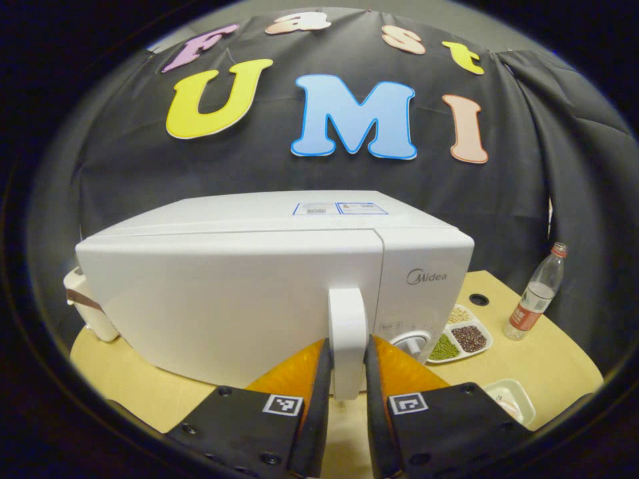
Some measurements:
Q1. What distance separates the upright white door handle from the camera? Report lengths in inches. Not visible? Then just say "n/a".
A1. In camera coordinates, the upright white door handle has a depth of 4.8 in.

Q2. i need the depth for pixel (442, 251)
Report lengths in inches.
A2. Pixel (442, 251) appears at a camera distance of 5.1 in.

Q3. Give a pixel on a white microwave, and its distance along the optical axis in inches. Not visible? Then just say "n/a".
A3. (240, 293), 5.6 in

